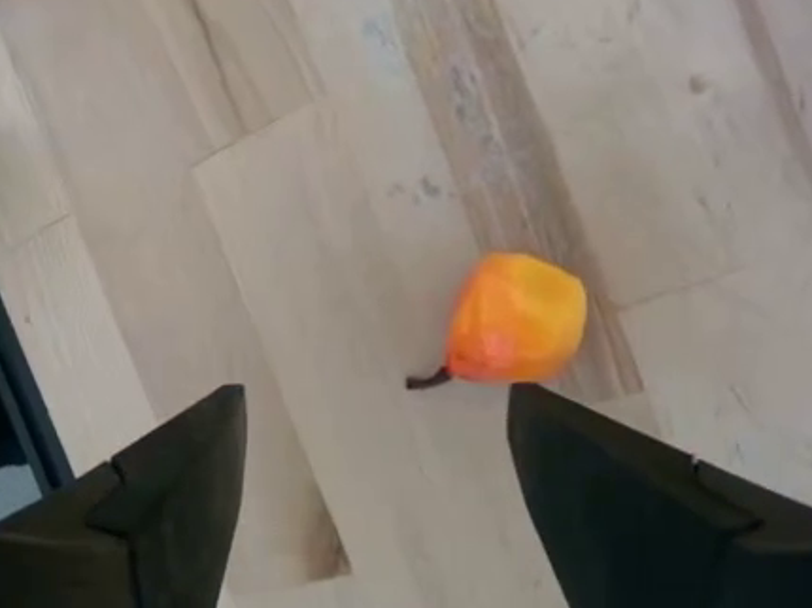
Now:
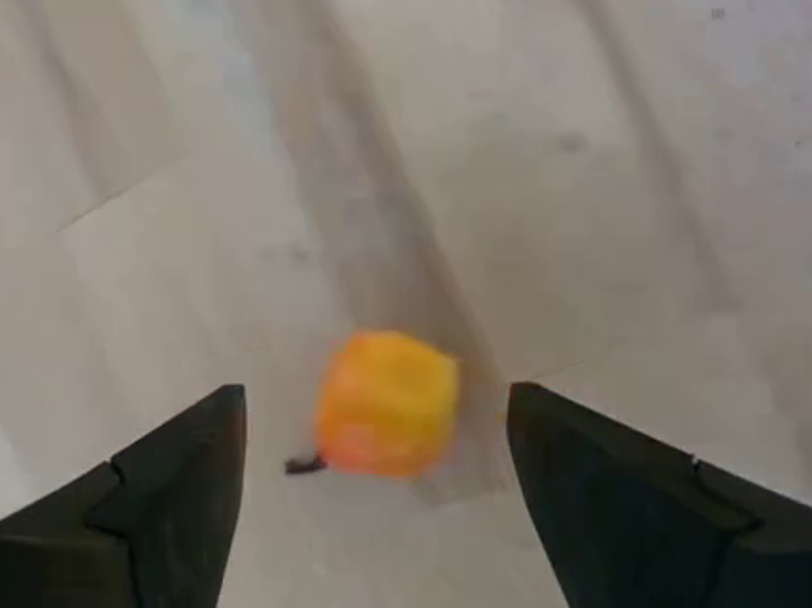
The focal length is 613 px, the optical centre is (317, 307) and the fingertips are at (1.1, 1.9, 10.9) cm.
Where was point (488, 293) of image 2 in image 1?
[609, 221]
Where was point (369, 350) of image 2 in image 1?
[496, 272]
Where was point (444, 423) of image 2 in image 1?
[568, 338]
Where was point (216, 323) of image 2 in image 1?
[344, 253]
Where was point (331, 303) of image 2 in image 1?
[458, 231]
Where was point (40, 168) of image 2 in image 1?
[173, 109]
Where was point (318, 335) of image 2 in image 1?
[444, 260]
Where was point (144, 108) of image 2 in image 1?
[281, 52]
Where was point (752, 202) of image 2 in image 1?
out of view
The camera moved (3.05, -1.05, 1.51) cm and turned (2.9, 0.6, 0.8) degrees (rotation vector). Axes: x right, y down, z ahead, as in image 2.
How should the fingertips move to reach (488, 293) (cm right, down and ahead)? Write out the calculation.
Same point in image 1: (609, 221)
Lens distortion: small
Without the rotation = (609, 221) rotated by (-2.9, -0.6, -0.8) degrees = (598, 249)
Parallax in x = 598 - 488 = 110 px
Pixels from centre = 598 - 317 = 281 px
Depth = (focal length * move right - pixels from centre * move ahead) / parallax = (613 * 3.05 - 281 * 1.51) / 110 = (1869.65 - 424.31) / 110 = 1445.34 / 110 = 13.1 cm
Right of the camera = (x - centre x) * depth / focal length = (488 - 317) * 13.1 / 613 = 3.7 cm
Down from the camera = (y - centre y) * depth / focal length = (293 - 307) * 13.1 / 613 = -0.3 cm
Offset = (right, down, depth) - fingertips = (3.7, -0.3, 13.1) - (1.1, 1.9, 10.9) = (2.6, -2.2, 2.2) cm
Between the fingers? no
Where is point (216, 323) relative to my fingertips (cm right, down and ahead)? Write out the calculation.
Same point in image 1: (344, 253)
Lens distortion: small
Without the rotation = (344, 253) rotated by (-2.9, -0.6, -0.8) degrees = (337, 284)
Parallax in x = 337 - 216 = 121 px
Pixels from centre = 337 - 317 = 20 px
Depth = (focal length * move right - pixels from centre * move ahead) / parallax = (613 * 3.05 - 20 * 1.51) / 121 = (1869.65 - 30.2) / 121 = 1839.45 / 121 = 15.2 cm
Right of the camera = (x - centre x) * depth / focal length = (216 - 317) * 15.2 / 613 = -2.5 cm
Down from the camera = (y - centre y) * depth / focal length = (323 - 307) * 15.2 / 613 = 0.4 cm
Offset = (right, down, depth) - fingertips = (-2.5, 0.4, 15.2) - (1.1, 1.9, 10.9) = (-3.6, -1.5, 4.3) cm
Between the fingers? no
